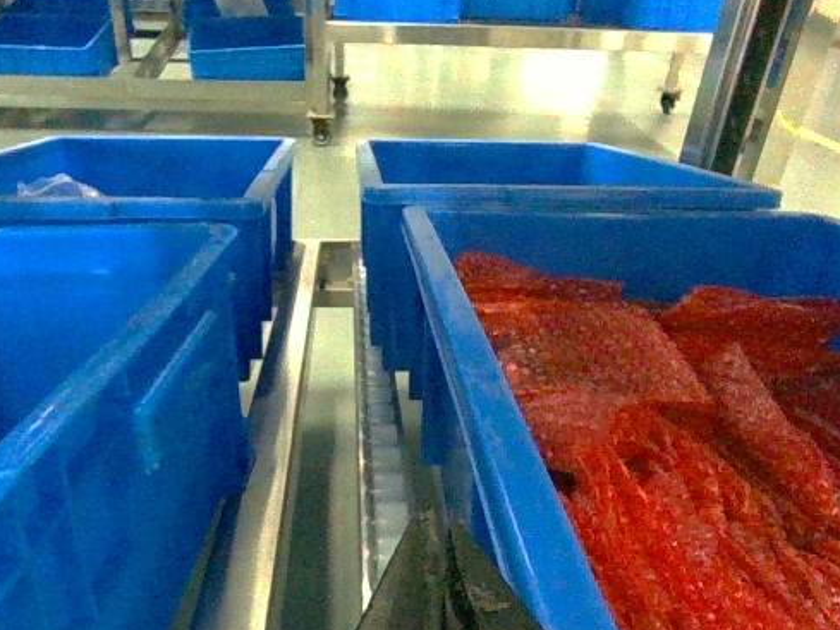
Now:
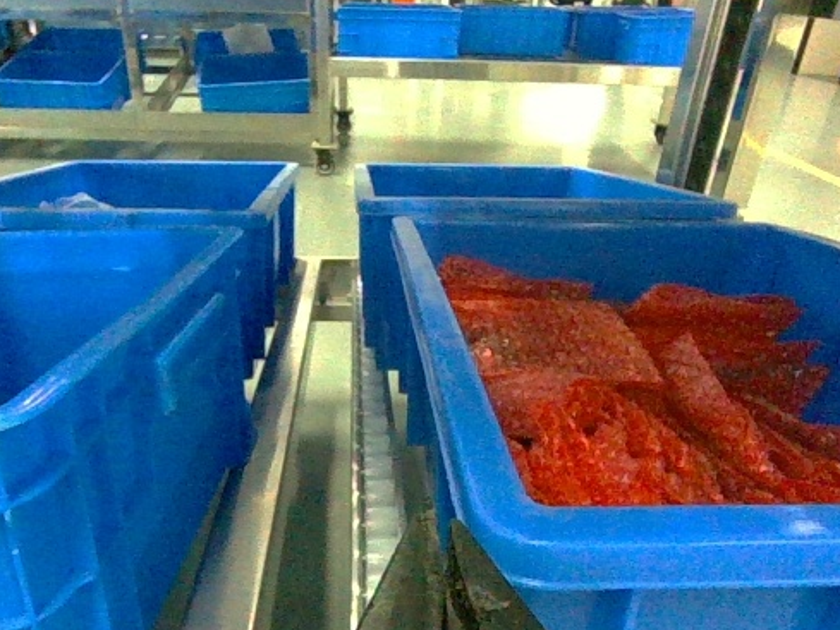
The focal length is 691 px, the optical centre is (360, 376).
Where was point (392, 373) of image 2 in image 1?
[401, 374]
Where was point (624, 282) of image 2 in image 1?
[658, 279]
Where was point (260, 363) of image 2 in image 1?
[257, 364]
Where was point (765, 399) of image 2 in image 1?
[818, 416]
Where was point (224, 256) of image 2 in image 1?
[216, 262]
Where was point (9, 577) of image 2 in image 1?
out of view
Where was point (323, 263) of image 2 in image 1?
[322, 246]
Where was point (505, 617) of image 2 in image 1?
on the gripper
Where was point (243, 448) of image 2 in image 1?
[240, 474]
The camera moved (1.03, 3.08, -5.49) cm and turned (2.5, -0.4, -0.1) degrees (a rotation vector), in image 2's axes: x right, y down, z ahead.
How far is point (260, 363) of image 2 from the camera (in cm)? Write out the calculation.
Match in image 1: (257, 364)
Lens distortion: small
Corrected for the turn = (257, 364) rotated by (-2.5, 0.4, 0.1) degrees = (262, 394)
Shift in y = 394 - 363 = 31 px
Pixels from centre = 394 - 376 = 18 px
Depth = (focal length * move down - pixels from centre * move ahead) / shift = (691 * 3.08 - 18 * (-5.49)) / 31 = (2128.28 - (-98.82)) / 31 = 2227.1 / 31 = 71.8 cm
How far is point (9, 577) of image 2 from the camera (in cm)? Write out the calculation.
Match in image 1: out of view, so can't triangulate
Depth by eye: about 22.9 cm
